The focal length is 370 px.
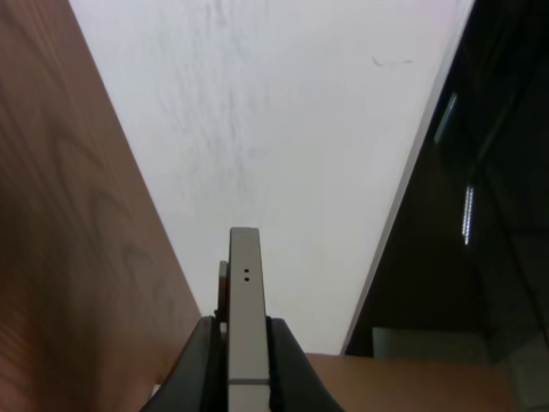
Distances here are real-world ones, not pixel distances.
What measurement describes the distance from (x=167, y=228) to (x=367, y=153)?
13.76 inches

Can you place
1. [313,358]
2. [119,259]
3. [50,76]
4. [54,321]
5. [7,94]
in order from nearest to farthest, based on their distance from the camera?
[7,94], [50,76], [54,321], [119,259], [313,358]

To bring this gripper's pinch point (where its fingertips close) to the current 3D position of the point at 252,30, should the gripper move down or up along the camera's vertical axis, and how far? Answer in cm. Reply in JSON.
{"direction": "up", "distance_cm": 20.1}

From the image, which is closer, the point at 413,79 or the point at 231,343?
the point at 231,343

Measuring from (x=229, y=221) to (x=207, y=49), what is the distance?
289 millimetres

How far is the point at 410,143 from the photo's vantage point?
0.45m

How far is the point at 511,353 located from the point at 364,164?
2.47m

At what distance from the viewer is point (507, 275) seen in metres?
2.29

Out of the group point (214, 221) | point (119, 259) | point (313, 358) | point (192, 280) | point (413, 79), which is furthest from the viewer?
point (313, 358)

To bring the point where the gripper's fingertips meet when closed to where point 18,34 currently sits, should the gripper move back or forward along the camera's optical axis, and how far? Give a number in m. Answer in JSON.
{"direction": "forward", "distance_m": 0.180}

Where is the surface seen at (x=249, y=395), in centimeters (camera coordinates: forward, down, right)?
(6.9, 3.6, -0.5)

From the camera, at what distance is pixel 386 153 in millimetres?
464

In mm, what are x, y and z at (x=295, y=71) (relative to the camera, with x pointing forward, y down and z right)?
(385, -138, 21)

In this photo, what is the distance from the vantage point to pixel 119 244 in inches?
18.25

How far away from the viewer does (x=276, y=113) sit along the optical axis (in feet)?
1.40

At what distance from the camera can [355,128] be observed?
43.7cm

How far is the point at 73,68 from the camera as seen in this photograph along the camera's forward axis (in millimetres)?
348

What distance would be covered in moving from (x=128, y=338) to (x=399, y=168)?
0.43 m

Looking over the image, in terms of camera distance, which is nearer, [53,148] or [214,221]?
[53,148]

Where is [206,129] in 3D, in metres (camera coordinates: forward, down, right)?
(0.450, -0.093, -0.084)

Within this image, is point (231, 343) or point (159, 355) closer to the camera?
point (231, 343)

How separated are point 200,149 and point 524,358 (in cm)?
261.8

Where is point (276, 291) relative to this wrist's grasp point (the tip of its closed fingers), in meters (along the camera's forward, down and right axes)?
(0.677, 0.143, 0.009)

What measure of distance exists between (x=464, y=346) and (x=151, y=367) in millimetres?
925

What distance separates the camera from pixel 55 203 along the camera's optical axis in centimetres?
33.1

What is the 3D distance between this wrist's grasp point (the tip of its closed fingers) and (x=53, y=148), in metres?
0.31

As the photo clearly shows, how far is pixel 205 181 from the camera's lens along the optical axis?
524 mm
